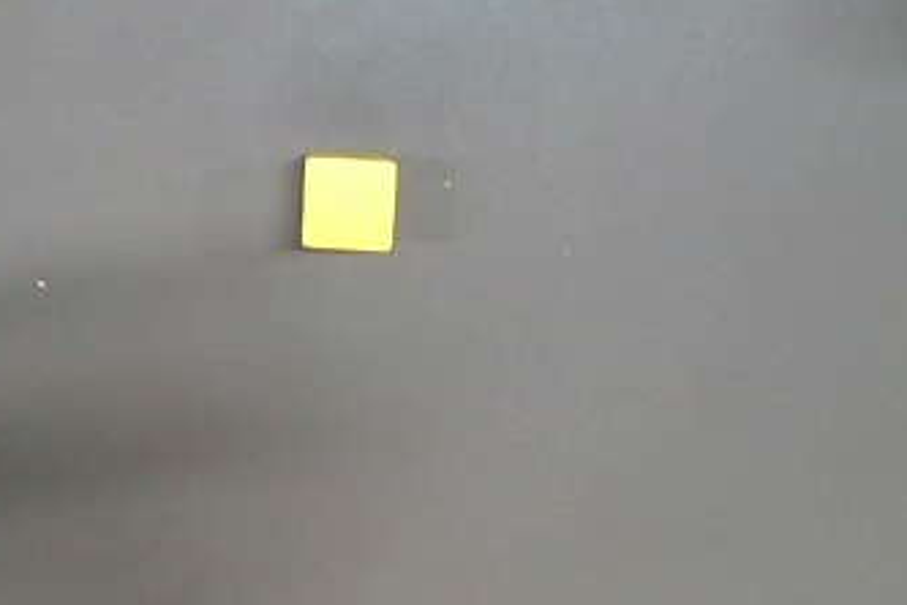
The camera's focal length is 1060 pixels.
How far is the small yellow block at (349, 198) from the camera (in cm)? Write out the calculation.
True size ≈ 5.0 cm
Endpoints: (347, 248), (351, 156)
Apparent size = √((351 - 347)² + (248 - 156)²) = 92 px
Depth = focal length · true size / apparent size = 1060 · 5.0 / 92 = 57.6 cm
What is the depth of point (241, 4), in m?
0.593
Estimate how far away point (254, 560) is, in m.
0.667
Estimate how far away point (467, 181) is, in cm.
61.5
